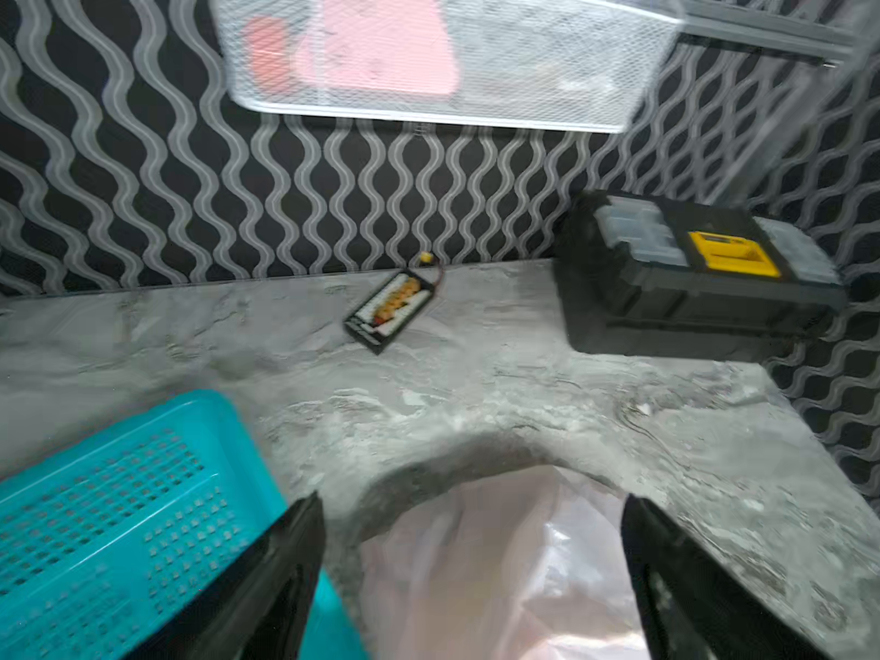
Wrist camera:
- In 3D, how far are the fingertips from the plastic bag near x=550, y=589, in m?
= 0.22
